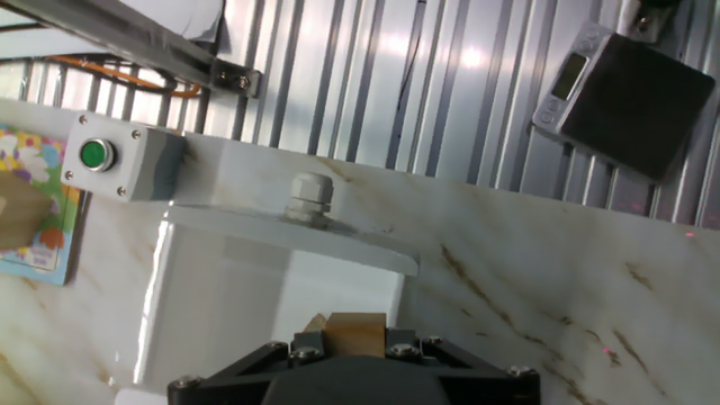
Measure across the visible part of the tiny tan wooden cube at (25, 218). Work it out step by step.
Actual size ≈ 6.5 cm
Endpoints: (25, 181), (25, 245)
Apparent size = 245 − 181 = 64 px
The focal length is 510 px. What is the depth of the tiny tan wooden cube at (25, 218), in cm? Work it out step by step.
Depth = focal length × actual size ÷ apparent size = 510 × 6.5 ÷ 64 = 51.8 cm
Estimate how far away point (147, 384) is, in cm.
33.2
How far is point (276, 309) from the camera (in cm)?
39.9
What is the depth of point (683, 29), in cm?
46.4
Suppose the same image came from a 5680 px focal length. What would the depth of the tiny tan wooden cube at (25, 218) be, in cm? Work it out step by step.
Depth = focal length × actual size ÷ apparent size = 5680 × 6.5 ÷ 64 = 576.9 cm
